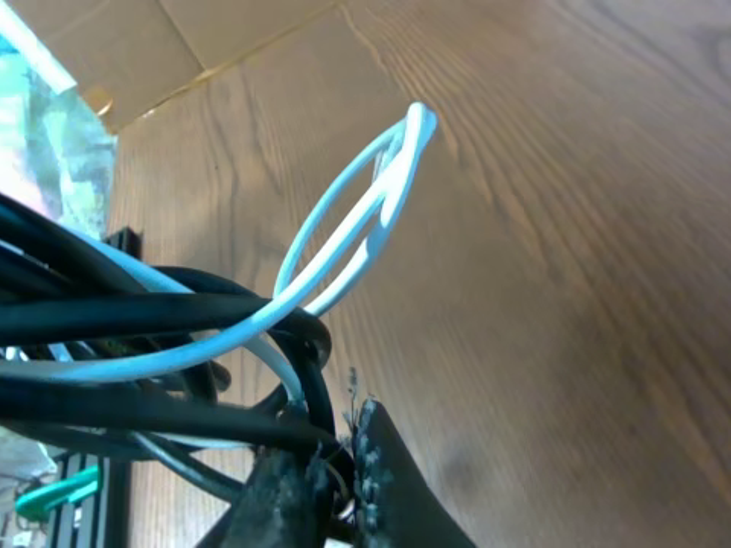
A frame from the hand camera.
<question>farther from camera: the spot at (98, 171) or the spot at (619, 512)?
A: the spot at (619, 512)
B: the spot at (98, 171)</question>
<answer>B</answer>
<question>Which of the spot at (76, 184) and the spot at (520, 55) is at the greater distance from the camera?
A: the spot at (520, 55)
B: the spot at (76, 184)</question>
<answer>B</answer>
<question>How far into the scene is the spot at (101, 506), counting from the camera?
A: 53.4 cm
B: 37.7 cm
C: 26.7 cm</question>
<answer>B</answer>
